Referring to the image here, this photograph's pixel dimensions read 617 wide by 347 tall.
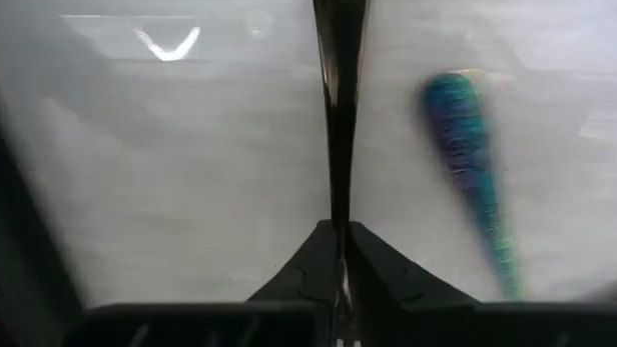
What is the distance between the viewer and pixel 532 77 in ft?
0.28

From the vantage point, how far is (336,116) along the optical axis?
94 millimetres

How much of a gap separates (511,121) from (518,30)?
0.02 metres

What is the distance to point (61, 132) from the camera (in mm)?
122

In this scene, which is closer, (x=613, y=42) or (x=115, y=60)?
(x=613, y=42)

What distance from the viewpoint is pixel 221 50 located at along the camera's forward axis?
9.6cm

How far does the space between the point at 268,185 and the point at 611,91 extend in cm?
10.1

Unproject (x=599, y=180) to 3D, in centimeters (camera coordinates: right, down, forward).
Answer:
(8.5, 0.2, 9.3)

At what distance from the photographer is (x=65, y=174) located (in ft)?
0.43

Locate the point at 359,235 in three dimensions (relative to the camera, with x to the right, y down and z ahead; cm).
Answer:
(1.4, 1.8, 9.1)

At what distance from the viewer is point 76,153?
0.13 metres

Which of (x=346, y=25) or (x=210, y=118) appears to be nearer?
(x=346, y=25)

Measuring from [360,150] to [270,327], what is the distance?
7.2cm

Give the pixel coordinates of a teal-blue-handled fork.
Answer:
(469,175)

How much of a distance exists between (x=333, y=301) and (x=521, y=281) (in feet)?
0.30

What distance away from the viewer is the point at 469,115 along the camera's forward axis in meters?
0.09

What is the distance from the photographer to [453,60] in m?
0.09

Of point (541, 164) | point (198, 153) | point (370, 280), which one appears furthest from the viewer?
point (198, 153)
